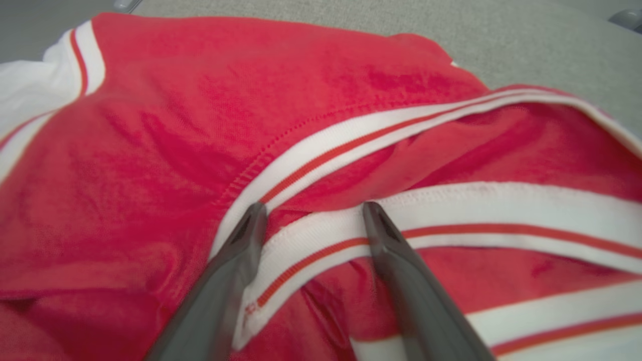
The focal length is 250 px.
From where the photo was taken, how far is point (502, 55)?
0.395 ft

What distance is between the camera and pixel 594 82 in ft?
0.389

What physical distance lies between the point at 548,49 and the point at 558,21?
31 millimetres

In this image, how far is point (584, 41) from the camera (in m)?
0.130

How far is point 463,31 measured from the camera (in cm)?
12.6

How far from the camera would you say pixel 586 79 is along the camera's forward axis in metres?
0.119

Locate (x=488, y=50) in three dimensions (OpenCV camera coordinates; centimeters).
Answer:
(8.4, -7.2, 12.1)

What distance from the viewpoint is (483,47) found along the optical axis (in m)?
0.122

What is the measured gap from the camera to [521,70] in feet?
0.385

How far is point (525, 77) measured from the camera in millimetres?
116

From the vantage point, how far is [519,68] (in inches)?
4.64

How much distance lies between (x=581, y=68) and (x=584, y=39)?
1.13 inches

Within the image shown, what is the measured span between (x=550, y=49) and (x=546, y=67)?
0.016 metres

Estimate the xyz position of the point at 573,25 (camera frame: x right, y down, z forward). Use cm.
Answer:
(14.8, -9.9, 13.5)

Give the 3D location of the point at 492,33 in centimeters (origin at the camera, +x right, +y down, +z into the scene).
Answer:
(9.0, -8.4, 12.6)
